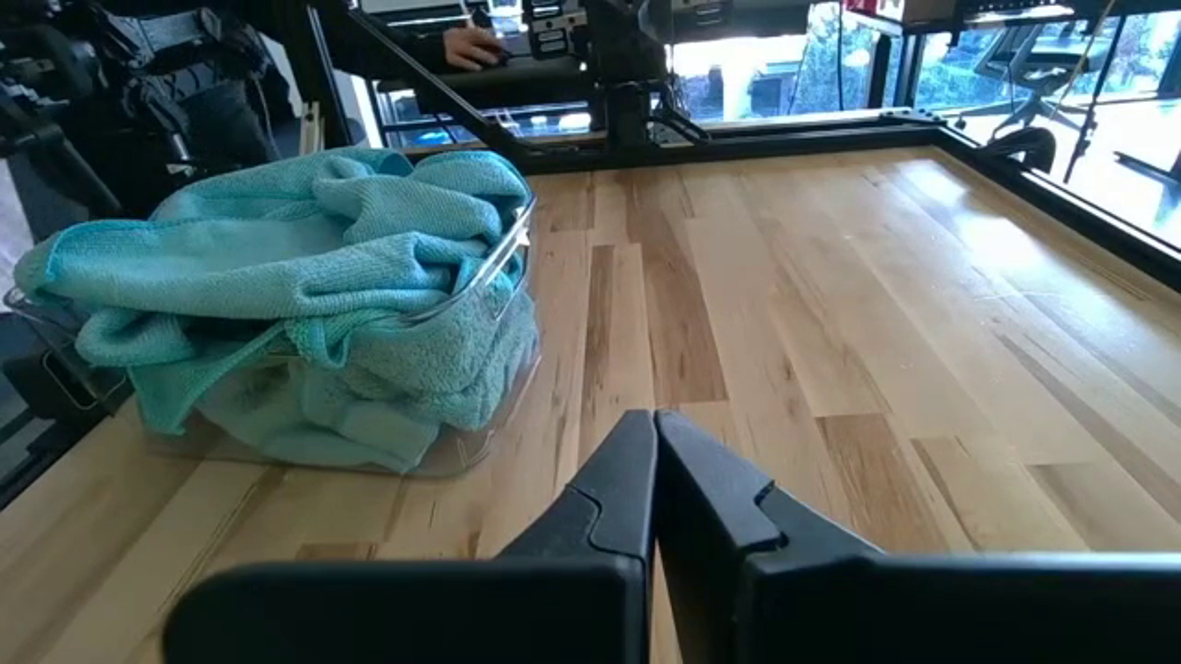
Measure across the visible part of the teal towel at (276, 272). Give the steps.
Real size ~ 16.9 cm
Endpoints: (276, 163), (276, 456)
Apparent size = 456 - 163 = 293 px
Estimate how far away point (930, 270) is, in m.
0.462
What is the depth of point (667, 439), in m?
0.092
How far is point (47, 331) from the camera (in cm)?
37.5
